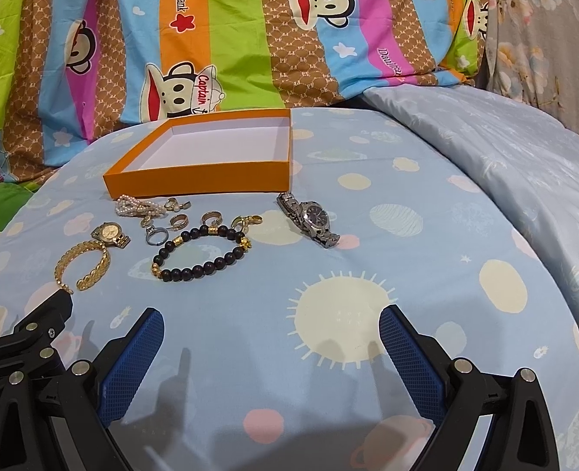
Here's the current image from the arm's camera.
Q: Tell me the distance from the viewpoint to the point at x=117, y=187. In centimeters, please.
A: The z-distance from the camera to the point at x=117, y=187 is 25.0 centimeters.
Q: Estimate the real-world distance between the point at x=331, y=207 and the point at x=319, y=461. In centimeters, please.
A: The direct distance between the point at x=331, y=207 and the point at x=319, y=461 works out to 19.6 centimeters.
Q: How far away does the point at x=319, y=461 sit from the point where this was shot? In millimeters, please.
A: Seen from the camera, the point at x=319, y=461 lies at a depth of 91 millimeters.
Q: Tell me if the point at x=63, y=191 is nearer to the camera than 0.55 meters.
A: Yes.
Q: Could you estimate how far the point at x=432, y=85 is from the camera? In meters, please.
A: The range from the camera to the point at x=432, y=85 is 0.629 meters.
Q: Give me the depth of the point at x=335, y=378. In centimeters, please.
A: The distance between the lens and the point at x=335, y=378 is 12.4 centimeters.
